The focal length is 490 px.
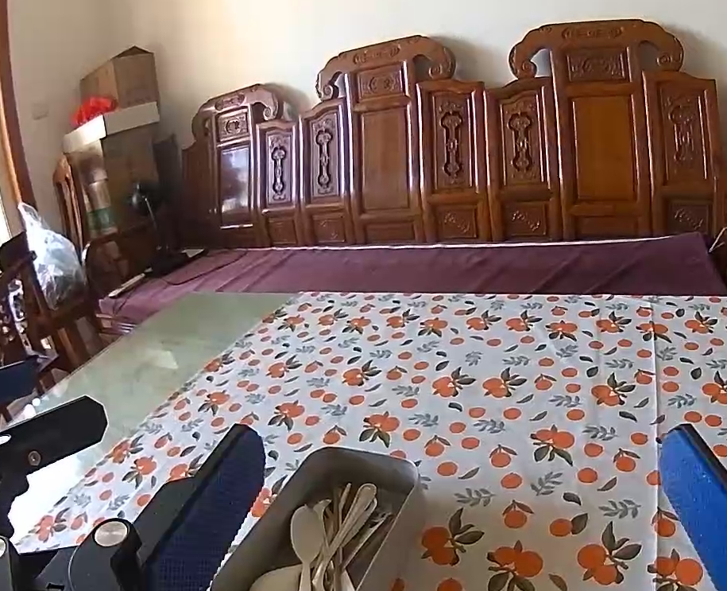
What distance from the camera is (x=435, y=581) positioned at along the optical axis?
35.8 cm

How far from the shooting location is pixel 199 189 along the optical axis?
208.7 centimetres

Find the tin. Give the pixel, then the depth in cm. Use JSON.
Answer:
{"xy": [314, 554], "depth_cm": 39.3}

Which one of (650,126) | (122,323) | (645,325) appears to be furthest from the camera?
(122,323)

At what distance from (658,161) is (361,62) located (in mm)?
1011

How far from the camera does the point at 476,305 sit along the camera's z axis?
0.81 meters

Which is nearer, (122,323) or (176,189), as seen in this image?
(122,323)

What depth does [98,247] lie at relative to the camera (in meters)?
1.79

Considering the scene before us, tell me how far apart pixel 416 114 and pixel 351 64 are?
314 millimetres

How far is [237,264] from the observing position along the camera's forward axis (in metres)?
1.75

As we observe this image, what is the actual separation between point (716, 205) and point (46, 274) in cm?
241.3

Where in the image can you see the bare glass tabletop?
[163,347]

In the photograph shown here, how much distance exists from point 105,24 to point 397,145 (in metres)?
1.93

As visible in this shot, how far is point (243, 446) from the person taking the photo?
0.11m

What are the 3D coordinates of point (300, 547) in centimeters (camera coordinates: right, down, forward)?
(-6.5, 22.4, 39.9)

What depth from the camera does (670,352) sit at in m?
0.55

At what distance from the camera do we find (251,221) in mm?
1947

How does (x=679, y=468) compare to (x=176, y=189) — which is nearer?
(x=679, y=468)

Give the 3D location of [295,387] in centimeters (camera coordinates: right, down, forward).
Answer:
(-10.0, 13.2, 69.9)
